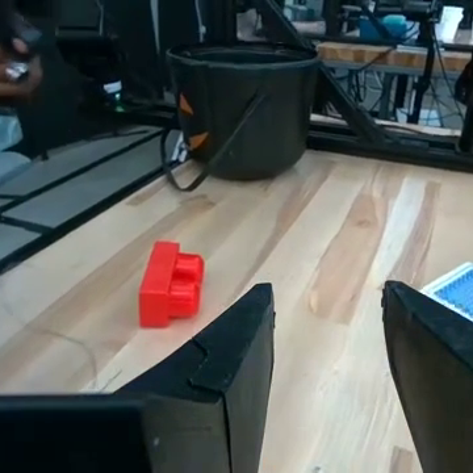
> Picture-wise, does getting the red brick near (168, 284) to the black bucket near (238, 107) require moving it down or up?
Up.
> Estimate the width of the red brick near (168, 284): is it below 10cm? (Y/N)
Y.
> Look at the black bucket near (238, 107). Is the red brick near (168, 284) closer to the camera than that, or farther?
Closer.
